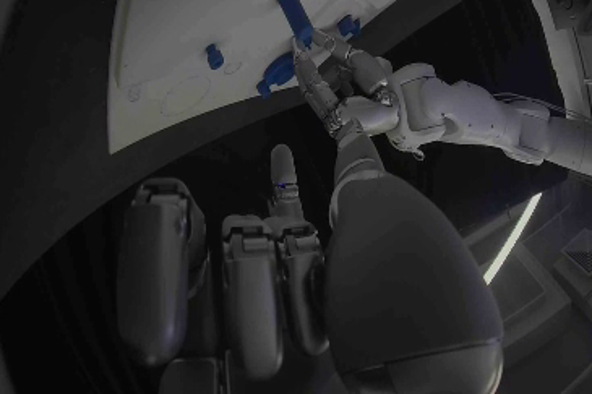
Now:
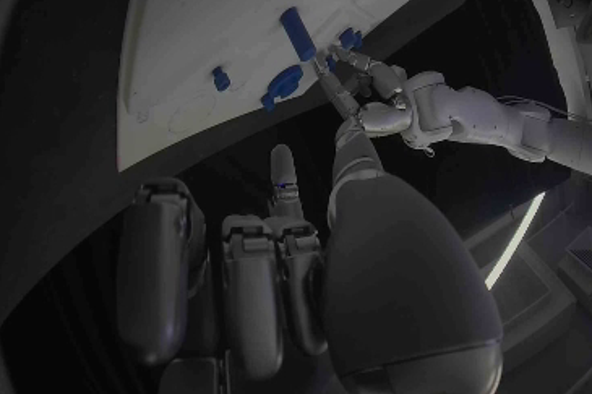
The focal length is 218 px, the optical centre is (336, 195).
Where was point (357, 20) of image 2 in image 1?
[356, 6]
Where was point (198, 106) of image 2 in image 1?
[192, 87]
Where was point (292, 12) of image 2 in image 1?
out of view
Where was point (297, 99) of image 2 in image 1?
[294, 89]
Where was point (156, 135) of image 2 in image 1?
[148, 116]
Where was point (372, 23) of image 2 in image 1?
[371, 12]
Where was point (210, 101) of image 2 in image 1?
[204, 83]
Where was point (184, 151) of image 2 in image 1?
[177, 137]
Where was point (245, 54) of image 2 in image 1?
[241, 33]
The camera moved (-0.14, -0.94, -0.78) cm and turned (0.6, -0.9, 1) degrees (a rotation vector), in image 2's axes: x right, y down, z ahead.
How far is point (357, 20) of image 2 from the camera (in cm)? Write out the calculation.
In image 1: (356, 6)
Lens distortion: too large to triangulate
Estimated depth ~ 28.6 cm
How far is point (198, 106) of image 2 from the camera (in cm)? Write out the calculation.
In image 1: (192, 87)
Lens distortion: too large to triangulate
Estimated depth ~ 21.3 cm
